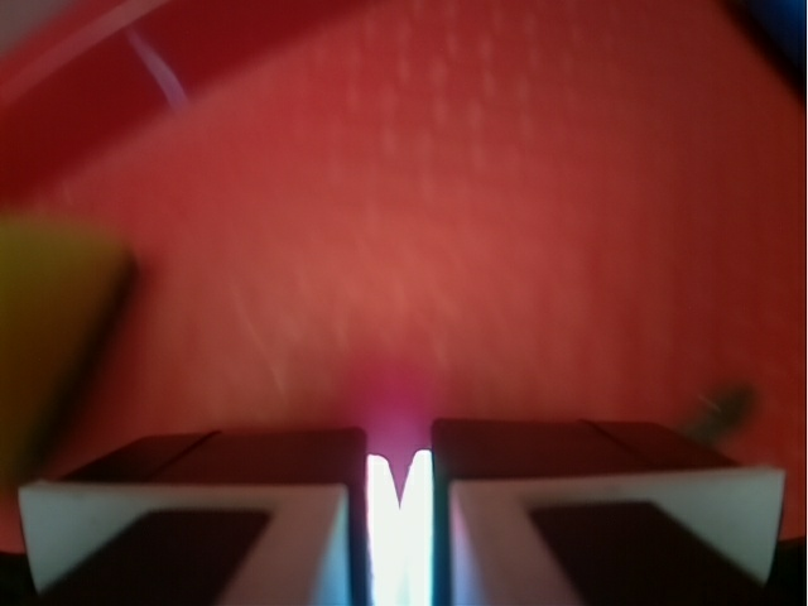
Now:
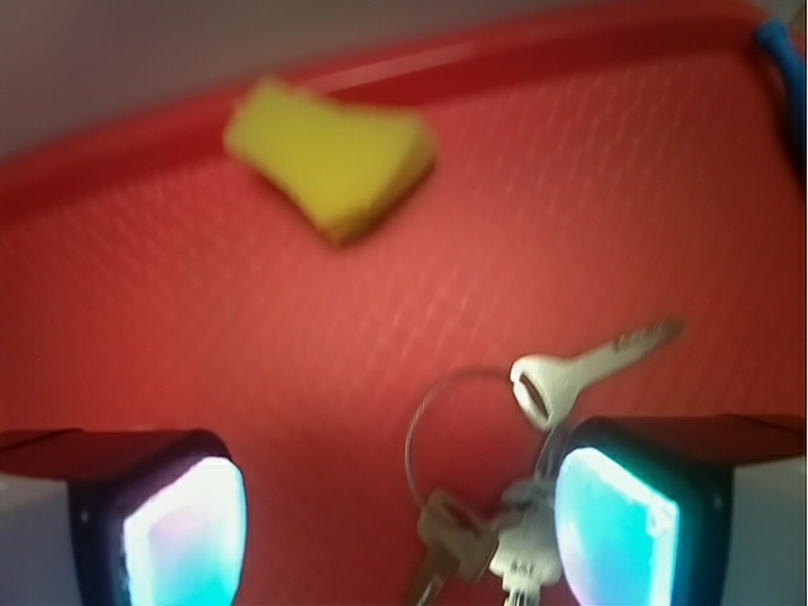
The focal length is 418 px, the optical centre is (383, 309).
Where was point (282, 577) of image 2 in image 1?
out of view
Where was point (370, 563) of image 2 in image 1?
out of view
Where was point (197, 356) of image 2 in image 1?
out of view
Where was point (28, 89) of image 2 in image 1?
out of view
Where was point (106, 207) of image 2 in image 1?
out of view
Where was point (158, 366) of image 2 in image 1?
out of view
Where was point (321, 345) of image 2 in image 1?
out of view
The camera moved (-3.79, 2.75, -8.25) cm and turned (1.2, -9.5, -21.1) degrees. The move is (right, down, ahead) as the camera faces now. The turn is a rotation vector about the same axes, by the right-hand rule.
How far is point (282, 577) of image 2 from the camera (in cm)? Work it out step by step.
In image 1: out of view, so can't triangulate
Estimated depth: about 13.5 cm
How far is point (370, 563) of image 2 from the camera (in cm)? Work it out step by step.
In image 1: out of view, so can't triangulate
Estimated depth: about 13.5 cm
